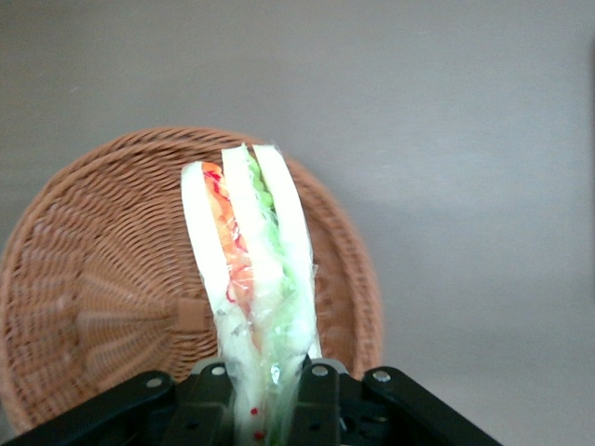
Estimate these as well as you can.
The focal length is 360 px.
For the sandwich at (251, 279) versus the reddish-brown basket at (102, 297), the deeper object is the reddish-brown basket.
The distance between the camera and point (493, 48) comes out to 306 mm.
The estimated distance from the reddish-brown basket at (102, 297) to the sandwich at (251, 279) is 239 mm.
Checking point (455, 324) against point (212, 209), the farther from the camera turns out to be point (455, 324).
The camera sees point (167, 299) at a depth of 302 mm.
Point (347, 55) sits 314 mm from the camera.
Between point (93, 166) and point (194, 105), the one lying at greater depth is point (194, 105).
